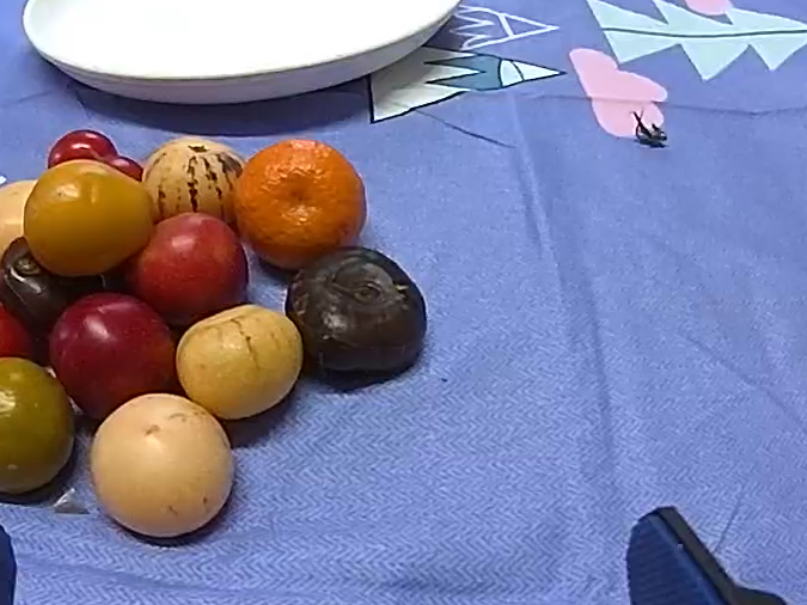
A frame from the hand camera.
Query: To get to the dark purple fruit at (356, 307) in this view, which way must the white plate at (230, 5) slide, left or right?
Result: right
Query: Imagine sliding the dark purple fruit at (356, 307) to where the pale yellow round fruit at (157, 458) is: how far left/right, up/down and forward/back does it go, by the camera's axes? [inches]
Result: left: 2.2 in, down: 1.6 in, back: 1.6 in
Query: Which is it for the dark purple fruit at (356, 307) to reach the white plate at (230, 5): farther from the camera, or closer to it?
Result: farther
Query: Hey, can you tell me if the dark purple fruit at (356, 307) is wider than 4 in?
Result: no
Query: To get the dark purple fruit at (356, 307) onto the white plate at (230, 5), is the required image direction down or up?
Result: up
